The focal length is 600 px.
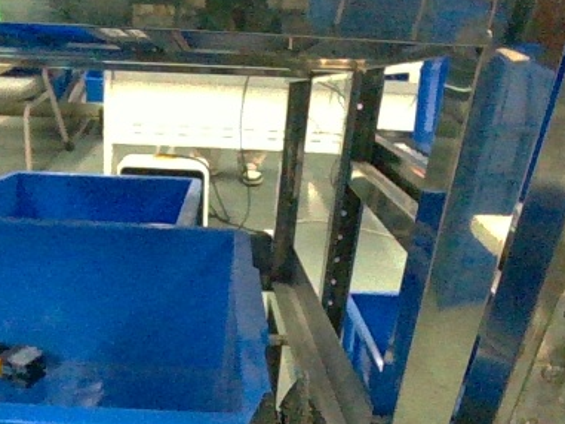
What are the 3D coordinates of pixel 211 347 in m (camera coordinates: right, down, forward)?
(-0.082, 0.155, 0.664)

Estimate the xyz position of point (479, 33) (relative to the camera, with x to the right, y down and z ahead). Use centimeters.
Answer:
(8.4, -7.6, 27.3)

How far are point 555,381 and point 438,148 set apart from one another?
195mm

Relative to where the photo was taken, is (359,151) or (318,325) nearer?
(318,325)

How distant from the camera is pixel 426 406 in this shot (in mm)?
363

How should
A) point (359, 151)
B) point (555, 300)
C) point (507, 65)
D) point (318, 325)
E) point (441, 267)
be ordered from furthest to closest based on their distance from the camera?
point (359, 151) → point (318, 325) → point (555, 300) → point (441, 267) → point (507, 65)

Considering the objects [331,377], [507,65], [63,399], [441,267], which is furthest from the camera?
[331,377]

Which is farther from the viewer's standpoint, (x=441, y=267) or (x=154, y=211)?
(x=154, y=211)

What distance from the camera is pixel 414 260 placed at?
348 millimetres

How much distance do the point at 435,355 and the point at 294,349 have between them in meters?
0.502

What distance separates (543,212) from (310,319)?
556mm

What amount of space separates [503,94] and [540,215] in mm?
116

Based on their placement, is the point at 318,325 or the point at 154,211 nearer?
the point at 318,325

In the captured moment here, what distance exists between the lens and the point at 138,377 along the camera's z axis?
2.094 ft

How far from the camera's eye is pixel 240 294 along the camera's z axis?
0.472 meters

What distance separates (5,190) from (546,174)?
0.897 meters

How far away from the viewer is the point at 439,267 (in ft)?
1.068

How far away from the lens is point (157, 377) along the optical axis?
64.2 cm

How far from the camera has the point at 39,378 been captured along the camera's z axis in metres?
0.612

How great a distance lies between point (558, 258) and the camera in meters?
0.365

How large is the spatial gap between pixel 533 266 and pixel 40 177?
92.9cm

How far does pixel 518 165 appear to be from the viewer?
30.3 centimetres

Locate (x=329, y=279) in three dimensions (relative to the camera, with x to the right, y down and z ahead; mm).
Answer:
(88, 129, 1127)
